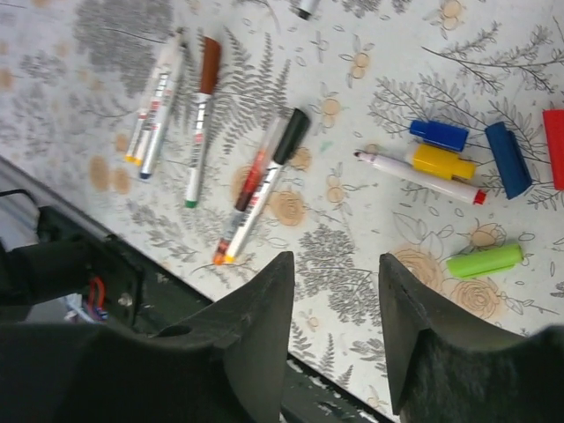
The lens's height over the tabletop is 0.236 meters.
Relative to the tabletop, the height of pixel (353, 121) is 0.000 meters.
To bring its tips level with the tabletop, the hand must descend 0.110 meters.
